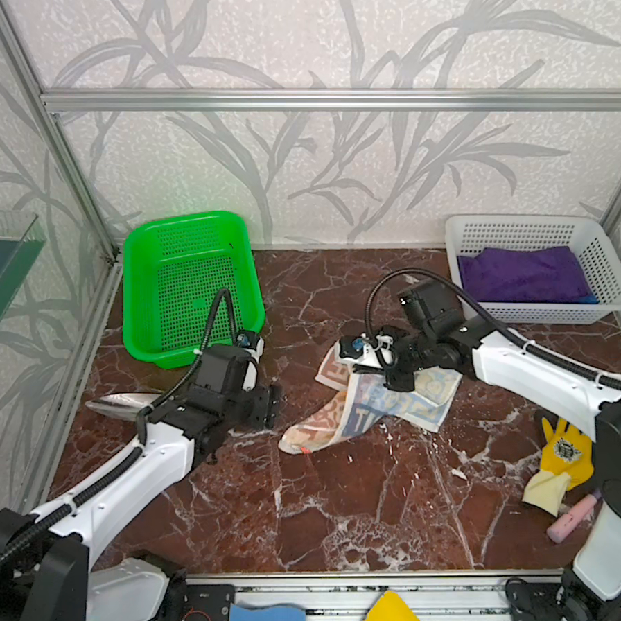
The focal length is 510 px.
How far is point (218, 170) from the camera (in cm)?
111.7
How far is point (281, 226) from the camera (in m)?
1.240
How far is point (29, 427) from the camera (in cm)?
96.8
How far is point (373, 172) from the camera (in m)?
1.129
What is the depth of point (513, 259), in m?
1.169
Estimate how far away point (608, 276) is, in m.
1.080
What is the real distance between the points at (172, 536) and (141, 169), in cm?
74.1
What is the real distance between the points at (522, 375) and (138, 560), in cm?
53.3
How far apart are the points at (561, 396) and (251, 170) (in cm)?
80.7
